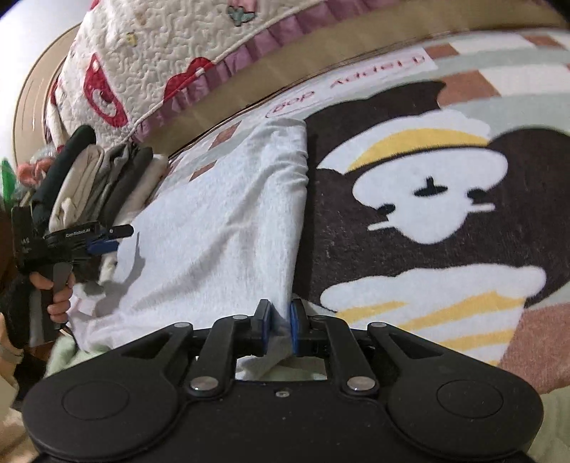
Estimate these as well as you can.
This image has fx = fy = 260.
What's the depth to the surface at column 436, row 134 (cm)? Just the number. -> 17.4
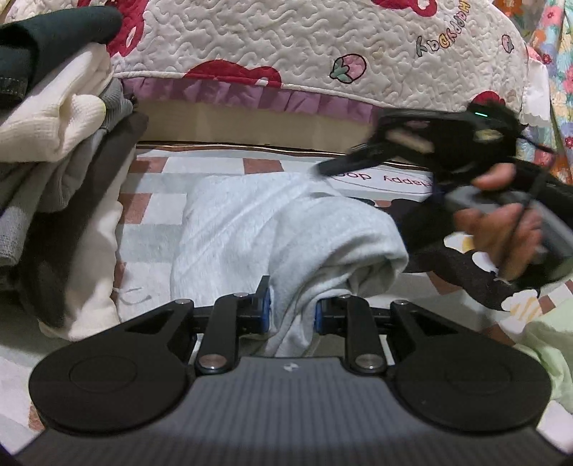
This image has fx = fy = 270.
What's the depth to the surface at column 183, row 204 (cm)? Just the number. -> 32.9
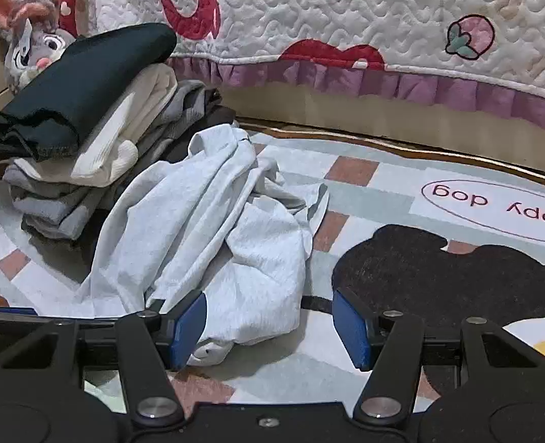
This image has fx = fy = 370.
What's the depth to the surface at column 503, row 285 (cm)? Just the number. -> 35.9
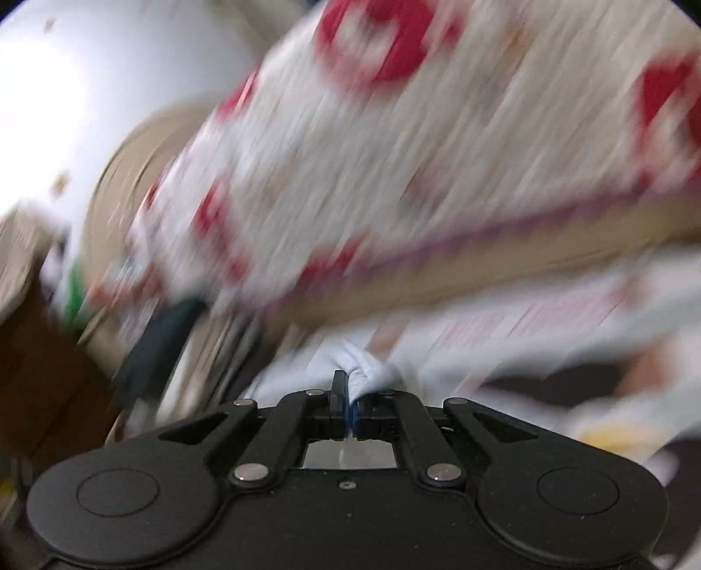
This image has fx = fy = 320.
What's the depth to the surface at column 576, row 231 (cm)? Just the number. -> 38.5
